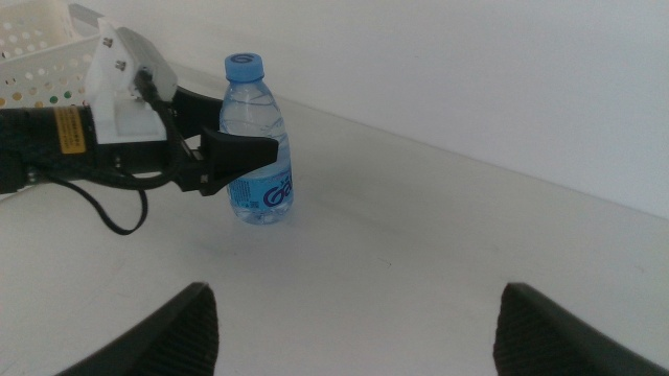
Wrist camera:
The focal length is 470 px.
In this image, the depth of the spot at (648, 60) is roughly 0.435 m.
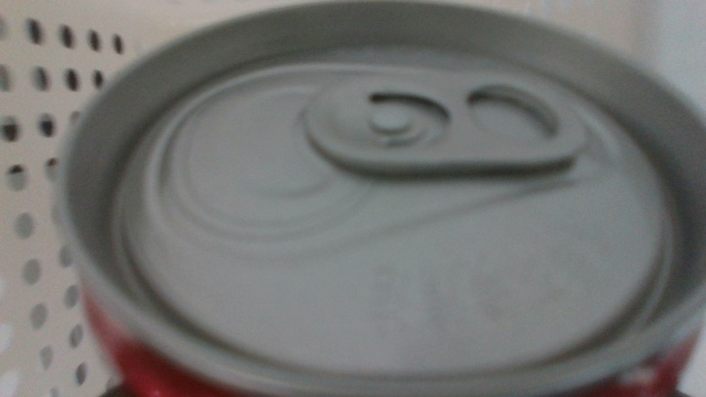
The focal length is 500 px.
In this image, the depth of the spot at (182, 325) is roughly 0.187 m.
